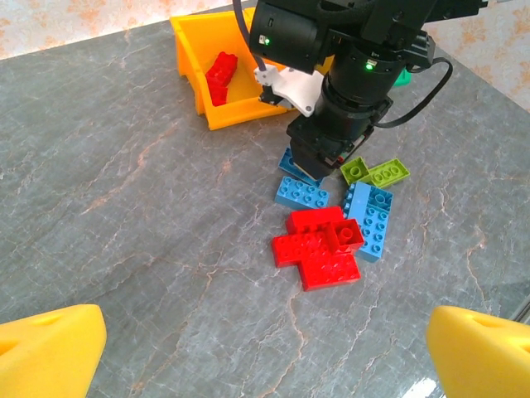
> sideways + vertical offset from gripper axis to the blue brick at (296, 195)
Right: 3.9 cm and down: 10.3 cm.
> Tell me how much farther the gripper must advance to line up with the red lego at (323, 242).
25.4 cm.
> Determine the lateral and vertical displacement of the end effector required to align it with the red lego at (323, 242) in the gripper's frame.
Right: 6.8 cm and down: 14.0 cm.
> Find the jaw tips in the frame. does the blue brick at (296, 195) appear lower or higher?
Higher.
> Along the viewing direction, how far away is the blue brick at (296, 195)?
41.2 cm.
